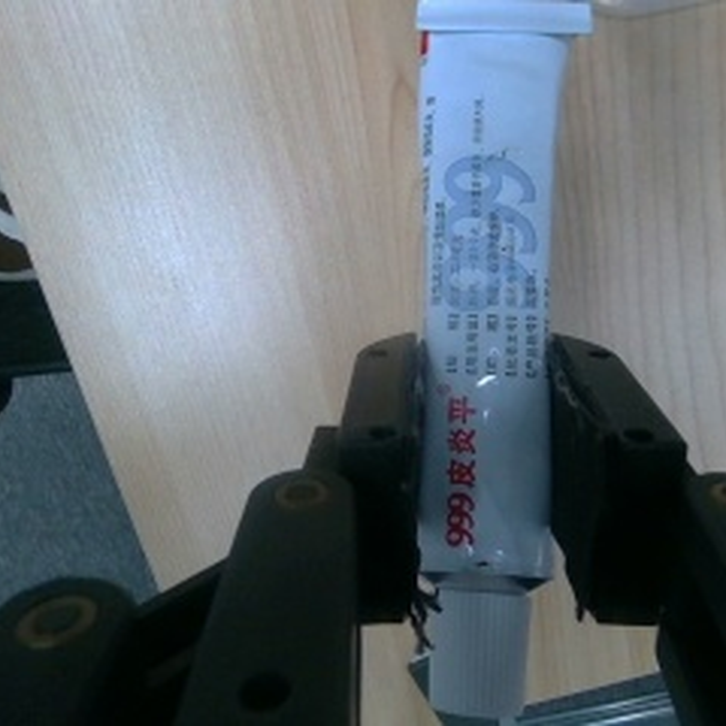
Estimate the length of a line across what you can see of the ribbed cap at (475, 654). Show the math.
True size: about 1.4 cm
Endpoints: (432, 651), (528, 658)
Size in pixels = sqrt((528 - 432)^2 + (658 - 651)^2) = 96 px
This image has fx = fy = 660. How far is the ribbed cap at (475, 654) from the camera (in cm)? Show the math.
Distance from the camera = focal length * true size / size in pixels = 660 * 1.4 / 96 = 9.6 cm
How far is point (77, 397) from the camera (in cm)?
83.6
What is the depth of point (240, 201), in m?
0.209
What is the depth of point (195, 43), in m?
0.196
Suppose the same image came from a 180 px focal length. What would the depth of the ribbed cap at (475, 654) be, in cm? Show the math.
Distance from the camera = focal length * true size / size in pixels = 180 * 1.4 / 96 = 2.6 cm
